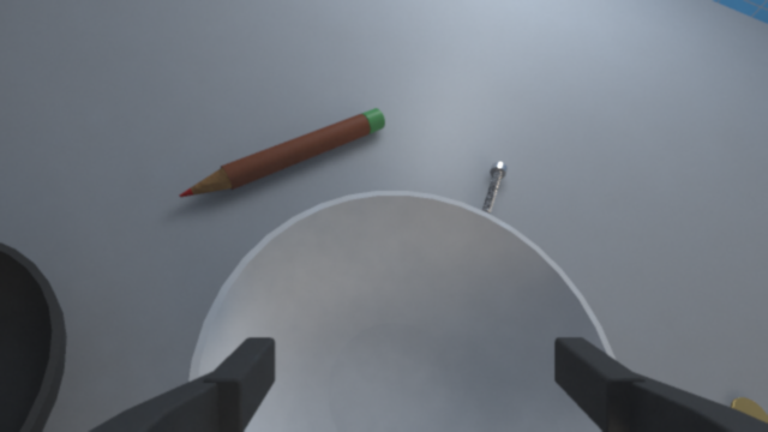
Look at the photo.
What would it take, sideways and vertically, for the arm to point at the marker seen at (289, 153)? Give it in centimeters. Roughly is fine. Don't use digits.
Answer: Seven centimetres to the left / nine centimetres up.
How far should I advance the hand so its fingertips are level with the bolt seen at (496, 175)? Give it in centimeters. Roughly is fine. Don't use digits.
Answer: Fifteen centimetres.
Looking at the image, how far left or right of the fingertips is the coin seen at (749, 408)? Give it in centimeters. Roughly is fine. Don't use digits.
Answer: Nineteen centimetres to the right.
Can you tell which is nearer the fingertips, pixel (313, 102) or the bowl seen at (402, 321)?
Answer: The bowl seen at (402, 321).
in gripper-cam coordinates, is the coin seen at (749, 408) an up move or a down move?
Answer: Down.
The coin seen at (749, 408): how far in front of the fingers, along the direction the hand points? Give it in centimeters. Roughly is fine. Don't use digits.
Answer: Eight centimetres.
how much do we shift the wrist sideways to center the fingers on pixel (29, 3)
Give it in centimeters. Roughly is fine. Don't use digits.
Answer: Thirty centimetres to the left.
